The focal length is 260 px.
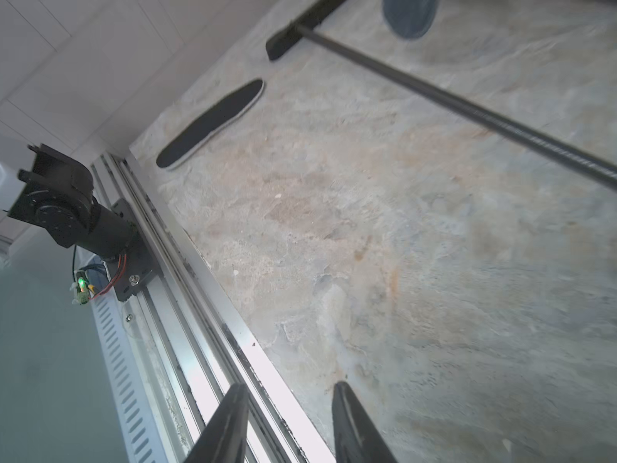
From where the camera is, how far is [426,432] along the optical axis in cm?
19.8

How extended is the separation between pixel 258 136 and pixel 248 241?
184 millimetres

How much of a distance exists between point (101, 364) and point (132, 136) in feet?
1.688

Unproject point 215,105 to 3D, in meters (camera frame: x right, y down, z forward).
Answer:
(-0.184, -0.227, 0.504)

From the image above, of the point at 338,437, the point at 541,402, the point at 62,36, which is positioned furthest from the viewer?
the point at 62,36

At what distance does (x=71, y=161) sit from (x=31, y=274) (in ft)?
1.052

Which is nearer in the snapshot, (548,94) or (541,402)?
(541,402)

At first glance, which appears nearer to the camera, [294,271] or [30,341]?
[294,271]

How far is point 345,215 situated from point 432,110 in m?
0.165

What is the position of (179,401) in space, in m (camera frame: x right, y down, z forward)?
(-0.140, 0.171, 0.260)

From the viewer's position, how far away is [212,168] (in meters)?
0.431

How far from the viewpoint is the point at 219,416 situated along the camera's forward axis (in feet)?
0.232

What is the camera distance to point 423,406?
0.675 feet

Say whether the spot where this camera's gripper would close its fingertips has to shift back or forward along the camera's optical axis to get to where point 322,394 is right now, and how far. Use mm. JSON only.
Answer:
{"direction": "forward", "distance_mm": 138}

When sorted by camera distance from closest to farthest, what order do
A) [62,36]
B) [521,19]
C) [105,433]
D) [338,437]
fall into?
[338,437] → [105,433] → [521,19] → [62,36]

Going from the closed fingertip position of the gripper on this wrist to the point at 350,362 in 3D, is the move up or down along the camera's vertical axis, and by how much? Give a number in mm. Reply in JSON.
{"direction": "down", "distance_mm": 56}

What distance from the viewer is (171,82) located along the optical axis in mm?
621

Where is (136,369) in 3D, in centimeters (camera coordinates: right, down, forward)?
(-21.1, 15.8, 29.2)

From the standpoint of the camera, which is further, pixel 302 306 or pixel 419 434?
pixel 302 306

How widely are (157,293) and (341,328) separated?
25.9cm

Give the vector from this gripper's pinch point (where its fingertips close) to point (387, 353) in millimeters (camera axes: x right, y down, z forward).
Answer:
(76, 45, 138)

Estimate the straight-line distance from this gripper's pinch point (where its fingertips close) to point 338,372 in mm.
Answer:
159

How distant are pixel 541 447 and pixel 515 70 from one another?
346 millimetres

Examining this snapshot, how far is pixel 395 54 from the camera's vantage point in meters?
0.408

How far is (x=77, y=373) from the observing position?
316 mm

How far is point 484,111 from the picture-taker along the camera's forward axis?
313 millimetres

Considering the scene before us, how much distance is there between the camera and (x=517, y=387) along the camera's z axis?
0.196m
